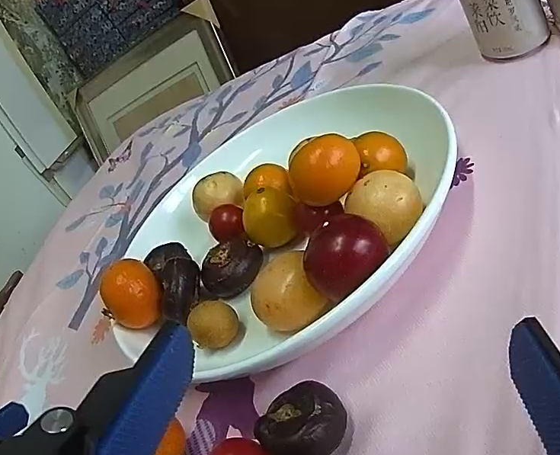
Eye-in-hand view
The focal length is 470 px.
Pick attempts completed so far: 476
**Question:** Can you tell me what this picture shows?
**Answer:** A robot gripper's view of a white oval dish holding assorted fruits on a pink cloth with a branch pattern, with a few more fruits lying in front of it and a can behind.

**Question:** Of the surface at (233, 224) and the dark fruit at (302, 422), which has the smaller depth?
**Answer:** the dark fruit at (302, 422)

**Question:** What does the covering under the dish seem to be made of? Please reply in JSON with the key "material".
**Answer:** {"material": "fabric"}

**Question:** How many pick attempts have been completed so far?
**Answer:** 476 pick attempts

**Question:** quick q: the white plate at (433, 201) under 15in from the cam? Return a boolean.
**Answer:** true

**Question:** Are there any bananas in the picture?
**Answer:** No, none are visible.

